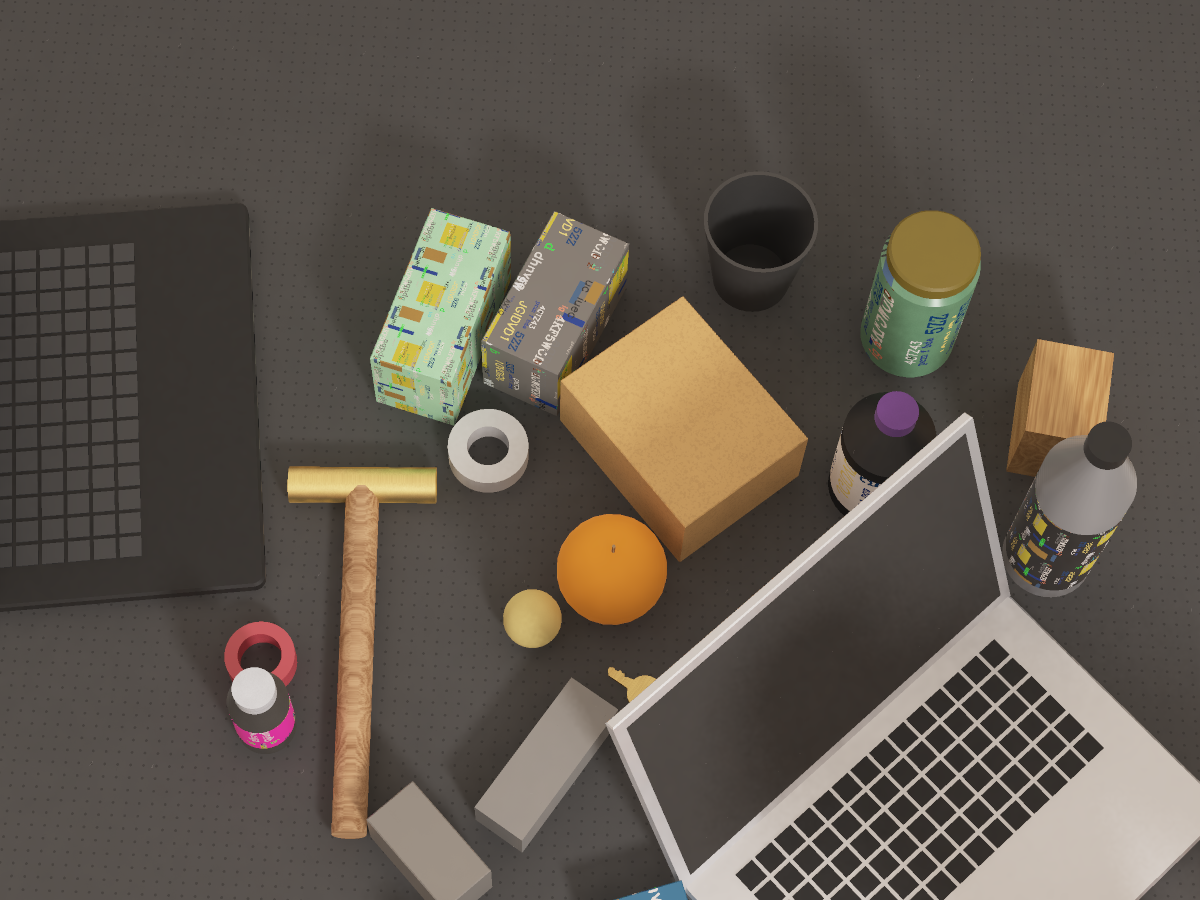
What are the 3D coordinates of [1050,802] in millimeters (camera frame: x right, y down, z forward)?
(323, 253, 1704)

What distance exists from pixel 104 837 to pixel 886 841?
556 mm

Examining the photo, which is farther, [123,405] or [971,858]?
[123,405]

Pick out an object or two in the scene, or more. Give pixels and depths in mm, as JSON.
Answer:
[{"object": "hammer", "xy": [357, 613], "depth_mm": 1733}, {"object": "block", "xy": [545, 765], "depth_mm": 1682}]

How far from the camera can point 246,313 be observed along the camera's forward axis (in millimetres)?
1842

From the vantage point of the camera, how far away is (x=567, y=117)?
1933mm

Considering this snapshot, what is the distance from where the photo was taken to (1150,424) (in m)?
1.837

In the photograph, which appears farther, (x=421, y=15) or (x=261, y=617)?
(x=421, y=15)

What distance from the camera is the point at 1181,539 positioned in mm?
1800

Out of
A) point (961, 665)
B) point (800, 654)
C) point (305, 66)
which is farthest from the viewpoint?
point (305, 66)

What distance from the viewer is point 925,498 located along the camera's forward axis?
1629 mm

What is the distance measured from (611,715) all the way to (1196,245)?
0.621 metres

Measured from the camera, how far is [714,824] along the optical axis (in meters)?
1.656

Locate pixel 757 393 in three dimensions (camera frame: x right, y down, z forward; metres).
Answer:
(0.117, -0.042, 1.759)

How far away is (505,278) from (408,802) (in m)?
0.429

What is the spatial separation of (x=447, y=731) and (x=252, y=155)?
50.7 centimetres

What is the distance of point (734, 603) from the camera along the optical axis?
1.770m

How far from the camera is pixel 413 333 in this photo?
1.765 m
